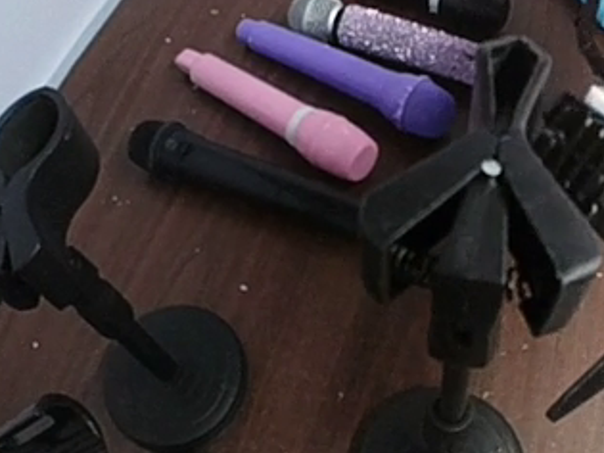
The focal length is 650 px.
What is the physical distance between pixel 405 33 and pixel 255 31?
0.139 meters

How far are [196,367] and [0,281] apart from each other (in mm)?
215

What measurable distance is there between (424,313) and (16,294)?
0.288m

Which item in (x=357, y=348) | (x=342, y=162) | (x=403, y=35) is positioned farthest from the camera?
(x=403, y=35)

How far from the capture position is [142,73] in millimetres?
635

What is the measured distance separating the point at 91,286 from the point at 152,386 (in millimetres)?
146

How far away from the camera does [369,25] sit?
0.565m

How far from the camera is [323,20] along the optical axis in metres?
0.576

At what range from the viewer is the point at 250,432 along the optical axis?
0.427 meters

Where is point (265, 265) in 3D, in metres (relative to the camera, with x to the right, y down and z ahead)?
(-0.028, 0.030, 0.493)

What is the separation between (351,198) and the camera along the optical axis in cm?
47.6

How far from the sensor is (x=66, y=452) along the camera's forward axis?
8.34 inches

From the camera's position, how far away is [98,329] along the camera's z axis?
1.125ft

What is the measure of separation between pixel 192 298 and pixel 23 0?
38.0 cm

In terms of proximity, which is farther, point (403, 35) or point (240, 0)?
point (240, 0)

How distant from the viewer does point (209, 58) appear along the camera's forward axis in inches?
23.36

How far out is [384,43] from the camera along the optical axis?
1.839 ft

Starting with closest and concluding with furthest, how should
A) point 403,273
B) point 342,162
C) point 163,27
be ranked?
point 403,273, point 342,162, point 163,27

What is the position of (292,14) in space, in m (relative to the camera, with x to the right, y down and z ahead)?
(-0.011, -0.200, 0.591)

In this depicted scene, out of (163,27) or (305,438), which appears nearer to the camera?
(305,438)

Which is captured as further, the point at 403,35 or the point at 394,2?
the point at 394,2

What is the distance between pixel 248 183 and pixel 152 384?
0.169 meters

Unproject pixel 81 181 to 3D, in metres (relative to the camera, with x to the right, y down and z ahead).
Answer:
(-0.102, -0.022, 0.288)
